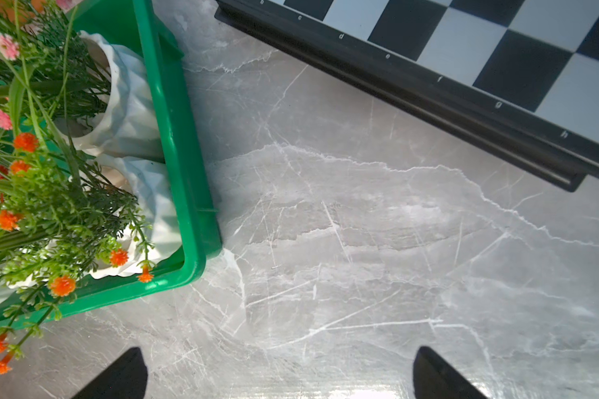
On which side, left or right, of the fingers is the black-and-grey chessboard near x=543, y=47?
Right
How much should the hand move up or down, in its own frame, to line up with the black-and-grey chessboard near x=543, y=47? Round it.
Up 4 in
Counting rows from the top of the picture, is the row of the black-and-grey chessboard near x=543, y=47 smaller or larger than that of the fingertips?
Smaller
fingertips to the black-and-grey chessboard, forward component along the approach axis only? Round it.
About 4 in
